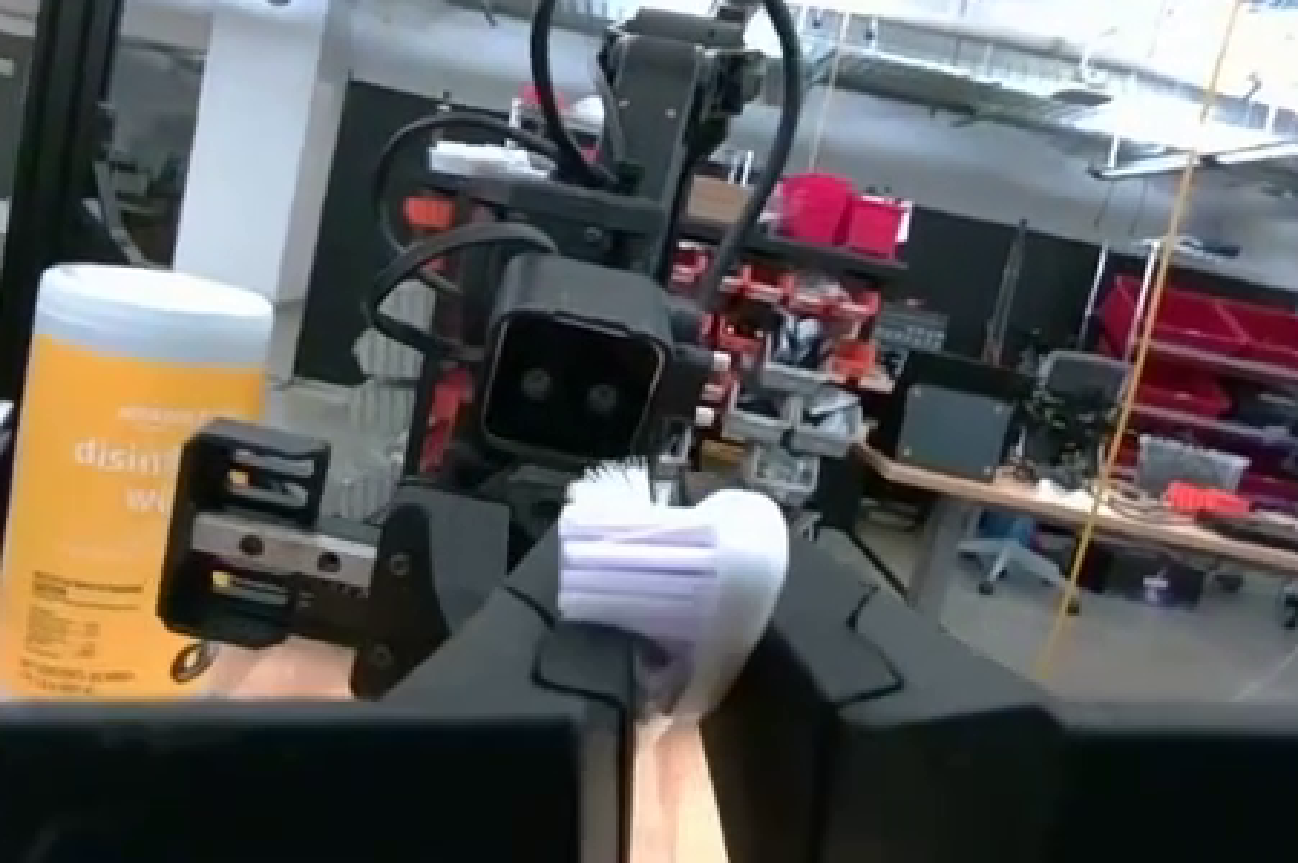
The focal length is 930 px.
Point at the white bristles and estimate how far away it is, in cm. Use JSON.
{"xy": [651, 582], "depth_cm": 7.9}
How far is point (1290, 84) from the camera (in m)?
4.31
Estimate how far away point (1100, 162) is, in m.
4.84
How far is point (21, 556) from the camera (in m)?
0.42
